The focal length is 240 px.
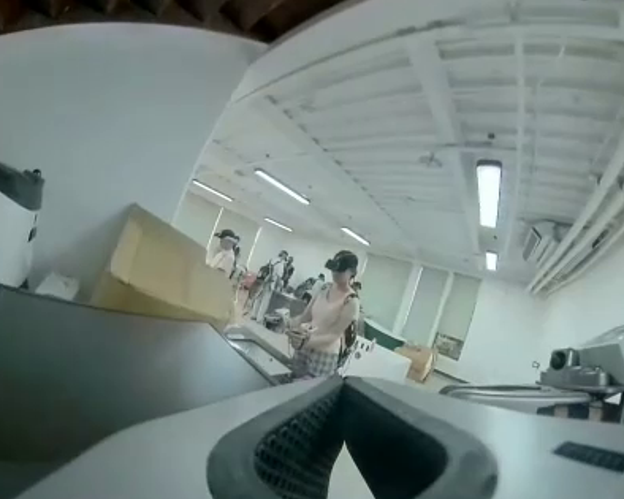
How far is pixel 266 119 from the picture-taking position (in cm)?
246.7

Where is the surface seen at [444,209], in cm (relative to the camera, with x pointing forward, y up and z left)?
(319.2, 60.4, -192.1)

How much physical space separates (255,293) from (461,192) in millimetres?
3783

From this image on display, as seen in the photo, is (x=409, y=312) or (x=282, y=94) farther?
(x=409, y=312)

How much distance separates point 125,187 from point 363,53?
153.2cm

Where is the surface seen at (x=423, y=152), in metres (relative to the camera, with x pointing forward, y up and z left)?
(2.231, 1.013, -1.125)

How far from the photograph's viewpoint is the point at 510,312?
3897 mm

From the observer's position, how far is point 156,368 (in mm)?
390

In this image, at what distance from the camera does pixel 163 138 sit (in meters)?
1.249

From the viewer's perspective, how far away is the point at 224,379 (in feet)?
1.444

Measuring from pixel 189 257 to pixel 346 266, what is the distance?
1.018 meters

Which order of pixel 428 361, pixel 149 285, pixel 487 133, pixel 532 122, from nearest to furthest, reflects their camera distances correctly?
1. pixel 149 285
2. pixel 532 122
3. pixel 487 133
4. pixel 428 361

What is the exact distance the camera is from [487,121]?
1.461m

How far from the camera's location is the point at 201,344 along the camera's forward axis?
1.839 ft

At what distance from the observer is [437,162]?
1.736 meters

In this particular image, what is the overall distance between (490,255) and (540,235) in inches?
47.76

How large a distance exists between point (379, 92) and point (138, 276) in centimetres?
203.6

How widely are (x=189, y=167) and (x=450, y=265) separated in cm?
505.4

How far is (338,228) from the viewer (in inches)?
203.69

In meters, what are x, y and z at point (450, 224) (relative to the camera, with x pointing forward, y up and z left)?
(3.532, 0.439, -2.245)

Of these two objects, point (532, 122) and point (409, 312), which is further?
point (409, 312)

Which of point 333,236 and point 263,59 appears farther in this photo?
point 333,236

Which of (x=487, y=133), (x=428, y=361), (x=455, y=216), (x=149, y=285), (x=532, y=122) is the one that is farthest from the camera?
(x=428, y=361)
